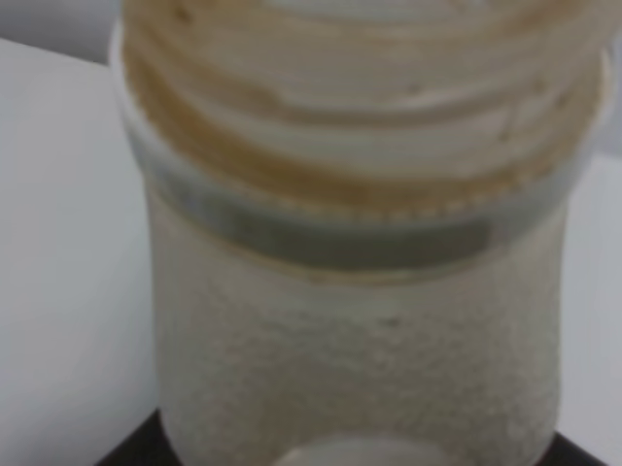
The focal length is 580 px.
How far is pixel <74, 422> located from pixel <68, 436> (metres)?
0.005 metres.

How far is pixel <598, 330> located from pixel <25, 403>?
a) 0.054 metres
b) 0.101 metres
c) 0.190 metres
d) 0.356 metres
c) 0.190 metres

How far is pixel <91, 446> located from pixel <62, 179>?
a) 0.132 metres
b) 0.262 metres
a) 0.132 metres

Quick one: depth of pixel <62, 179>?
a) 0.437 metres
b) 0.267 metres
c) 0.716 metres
b) 0.267 metres

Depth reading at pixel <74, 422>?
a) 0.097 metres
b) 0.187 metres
b) 0.187 metres

